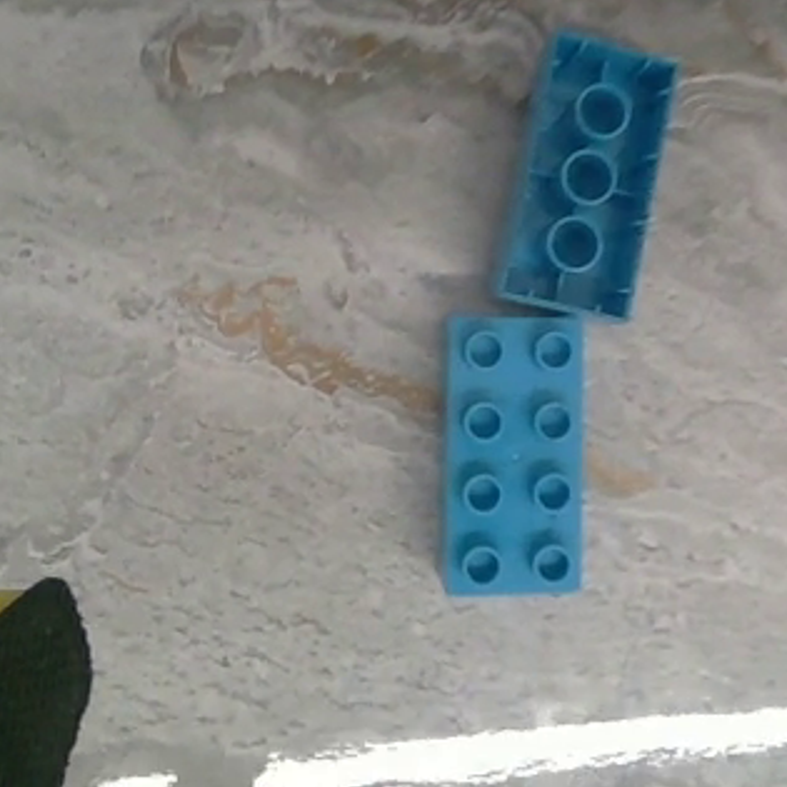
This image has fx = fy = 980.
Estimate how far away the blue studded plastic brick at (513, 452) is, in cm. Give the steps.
True size ~ 6.3 cm
Opposite edges: (513, 318), (513, 593)
Size in the image = 593 - 318 = 275 px
Distance = focal length * true size / size in the image = 980 * 6.3 / 275 = 22.5 cm
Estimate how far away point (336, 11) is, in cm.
24.3
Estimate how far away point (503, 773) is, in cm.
23.9
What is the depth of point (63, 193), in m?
0.231
